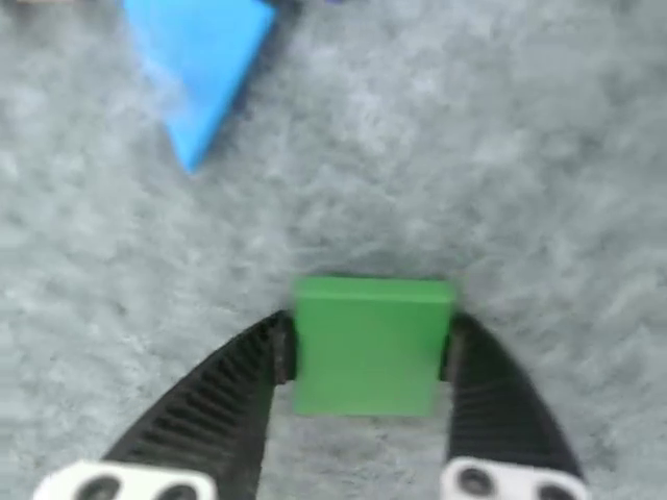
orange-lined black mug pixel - No orange-lined black mug in this image.
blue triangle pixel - x=199, y=53
